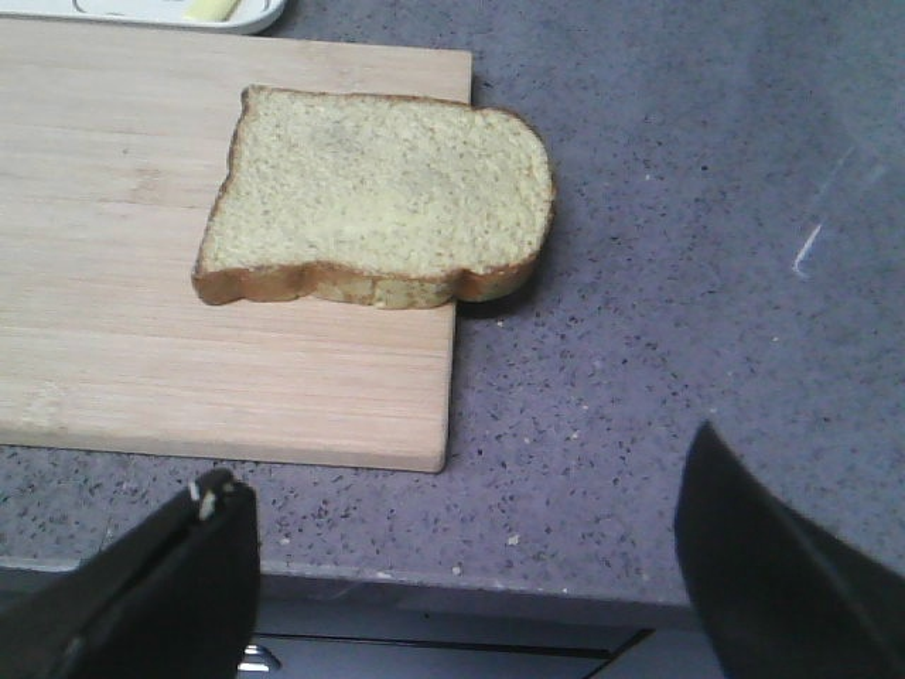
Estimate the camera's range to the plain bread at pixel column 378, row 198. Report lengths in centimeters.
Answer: Its depth is about 29.3 cm.
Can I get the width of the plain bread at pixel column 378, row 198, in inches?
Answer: Approximately 5.5 in.
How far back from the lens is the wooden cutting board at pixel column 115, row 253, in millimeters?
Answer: I'd estimate 292 mm.
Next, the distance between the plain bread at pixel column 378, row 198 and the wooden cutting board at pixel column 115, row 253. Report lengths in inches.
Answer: Looks like 4.4 in.
